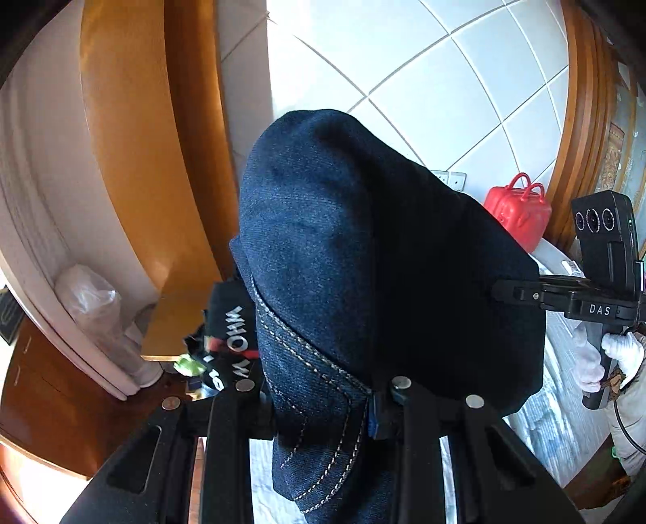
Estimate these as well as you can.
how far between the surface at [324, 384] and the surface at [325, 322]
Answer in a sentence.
I'd say 2.4 cm.

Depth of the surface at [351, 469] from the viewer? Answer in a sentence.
The surface at [351, 469] sits about 7.7 cm away.

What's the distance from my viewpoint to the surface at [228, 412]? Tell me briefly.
Close to 7.2 cm.

